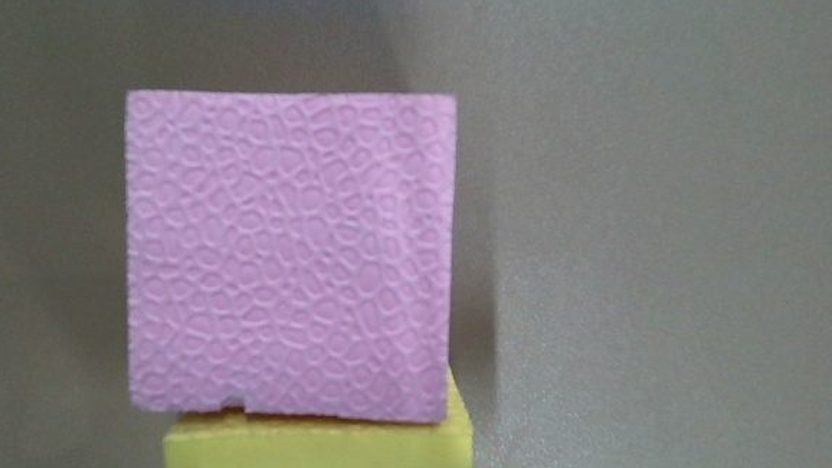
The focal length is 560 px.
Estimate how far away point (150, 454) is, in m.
0.167
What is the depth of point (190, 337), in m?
0.103
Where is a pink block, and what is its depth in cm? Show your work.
Position in the image: (290, 215)
Endpoints: (129, 249), (450, 259)
Apparent size = √((450 − 129)² + (259 − 249)²) = 321 px
Real size ≈ 5.8 cm
Depth = focal length × real size ÷ apparent size = 560 × 5.8 ÷ 321 = 10.1 cm
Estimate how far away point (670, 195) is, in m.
0.158
